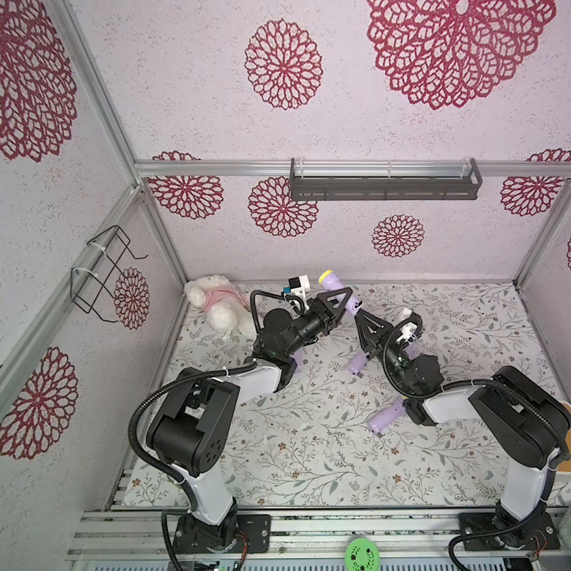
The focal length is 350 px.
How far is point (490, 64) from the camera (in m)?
0.780
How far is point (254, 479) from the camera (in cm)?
83.1
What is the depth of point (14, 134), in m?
0.611
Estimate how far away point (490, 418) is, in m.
0.530
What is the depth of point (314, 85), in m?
0.806
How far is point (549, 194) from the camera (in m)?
1.029
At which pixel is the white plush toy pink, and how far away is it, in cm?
(229, 309), 93.3 cm
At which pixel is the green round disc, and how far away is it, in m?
(361, 554), 0.692 m
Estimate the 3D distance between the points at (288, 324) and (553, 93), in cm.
81.7
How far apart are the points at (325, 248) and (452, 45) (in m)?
0.618
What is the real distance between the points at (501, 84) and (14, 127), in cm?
97.4
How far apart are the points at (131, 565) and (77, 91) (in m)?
1.002
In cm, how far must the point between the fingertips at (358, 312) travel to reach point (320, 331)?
9.9
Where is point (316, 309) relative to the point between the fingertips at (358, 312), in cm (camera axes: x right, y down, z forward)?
-9.1, -0.7, -5.7
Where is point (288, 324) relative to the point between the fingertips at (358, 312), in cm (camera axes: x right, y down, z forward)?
-14.2, 2.4, -12.4
